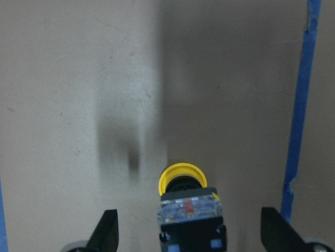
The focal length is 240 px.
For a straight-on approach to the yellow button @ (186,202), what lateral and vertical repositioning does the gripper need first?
Left by 0.2 cm and up by 1.8 cm
